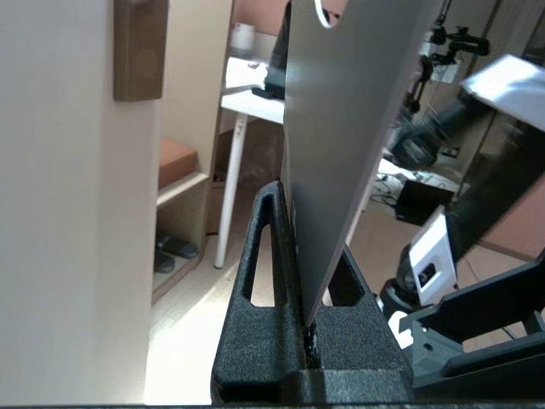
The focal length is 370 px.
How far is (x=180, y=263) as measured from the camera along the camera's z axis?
1.470 m

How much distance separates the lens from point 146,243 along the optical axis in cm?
67.1

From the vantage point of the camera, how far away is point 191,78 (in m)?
1.247

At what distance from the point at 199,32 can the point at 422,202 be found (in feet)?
6.090

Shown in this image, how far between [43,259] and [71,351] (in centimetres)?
20.8

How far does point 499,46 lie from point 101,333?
3.503 m

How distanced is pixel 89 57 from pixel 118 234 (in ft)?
0.924

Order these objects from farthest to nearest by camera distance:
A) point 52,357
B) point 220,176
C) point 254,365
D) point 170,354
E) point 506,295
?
point 220,176 → point 170,354 → point 52,357 → point 506,295 → point 254,365

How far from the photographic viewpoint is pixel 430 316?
32.5 centimetres

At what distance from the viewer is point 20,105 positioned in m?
0.381

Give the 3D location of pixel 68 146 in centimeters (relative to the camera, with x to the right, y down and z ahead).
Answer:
(-25.2, -7.3, 45.0)

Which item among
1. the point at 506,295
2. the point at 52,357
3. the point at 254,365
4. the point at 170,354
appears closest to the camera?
the point at 254,365

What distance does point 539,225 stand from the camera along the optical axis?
2075 millimetres

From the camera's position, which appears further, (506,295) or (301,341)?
(506,295)

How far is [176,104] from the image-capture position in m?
1.319

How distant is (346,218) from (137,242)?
63.4cm

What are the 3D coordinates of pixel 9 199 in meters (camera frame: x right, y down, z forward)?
(-0.301, -0.006, 0.410)

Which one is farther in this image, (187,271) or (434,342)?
(187,271)

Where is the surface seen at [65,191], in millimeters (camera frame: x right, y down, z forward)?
(-269, -18, 472)

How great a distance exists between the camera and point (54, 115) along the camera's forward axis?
417mm

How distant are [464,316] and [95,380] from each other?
66.7cm

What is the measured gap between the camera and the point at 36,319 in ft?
1.678

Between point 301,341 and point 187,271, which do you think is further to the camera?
point 187,271
